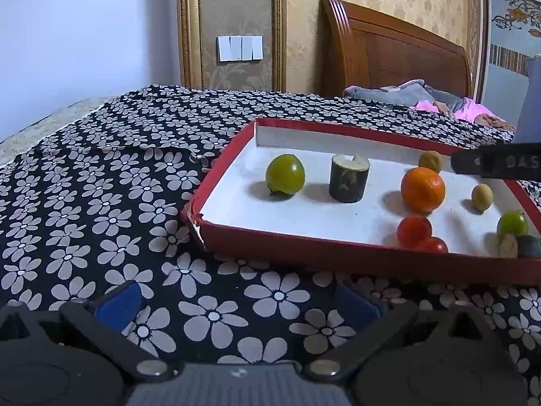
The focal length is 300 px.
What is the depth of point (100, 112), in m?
0.563
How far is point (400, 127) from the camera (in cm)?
44.6
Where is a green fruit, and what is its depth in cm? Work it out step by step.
Location: (284, 173)
Edges: (285, 154), (285, 194)
Span in pixels = 194 - 154 = 40 px
Actual span ≈ 3.4 cm
Distance from the camera = focal length · actual span / span in pixels = 300 · 3.4 / 40 = 25.5 cm
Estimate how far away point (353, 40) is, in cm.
104.2
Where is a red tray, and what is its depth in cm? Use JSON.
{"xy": [231, 215], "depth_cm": 23.5}
